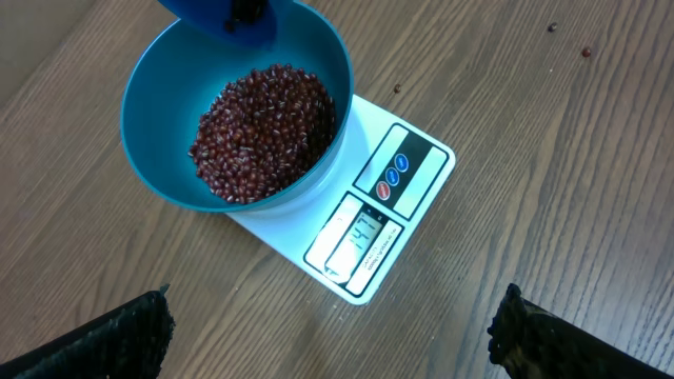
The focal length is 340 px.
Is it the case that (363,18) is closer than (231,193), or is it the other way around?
(231,193)

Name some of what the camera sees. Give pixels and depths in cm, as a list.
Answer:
- blue bowl (170, 158): 26.7 cm
- white scale (390, 200): 28.0 cm
- red-brown beans (269, 126): 26.8 cm

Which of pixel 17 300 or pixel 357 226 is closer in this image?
pixel 357 226

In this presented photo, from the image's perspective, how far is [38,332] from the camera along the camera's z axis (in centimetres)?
31.3

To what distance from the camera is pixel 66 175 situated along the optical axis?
0.359 metres

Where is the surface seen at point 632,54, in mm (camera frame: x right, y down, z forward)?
(263, -122, 302)

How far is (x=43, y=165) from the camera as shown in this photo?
367 mm

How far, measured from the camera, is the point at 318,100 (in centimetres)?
27.4

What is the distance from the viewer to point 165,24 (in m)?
0.398

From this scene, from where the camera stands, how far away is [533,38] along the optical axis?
12.66 inches

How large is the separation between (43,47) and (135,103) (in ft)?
0.972

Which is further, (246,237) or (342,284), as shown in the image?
(246,237)

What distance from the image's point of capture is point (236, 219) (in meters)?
0.295

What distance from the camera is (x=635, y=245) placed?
25.9 cm

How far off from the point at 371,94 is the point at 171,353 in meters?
0.293

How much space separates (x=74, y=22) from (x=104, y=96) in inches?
5.14

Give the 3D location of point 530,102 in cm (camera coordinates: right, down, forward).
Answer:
(17.2, -7.9, 30.4)

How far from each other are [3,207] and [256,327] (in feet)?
1.022
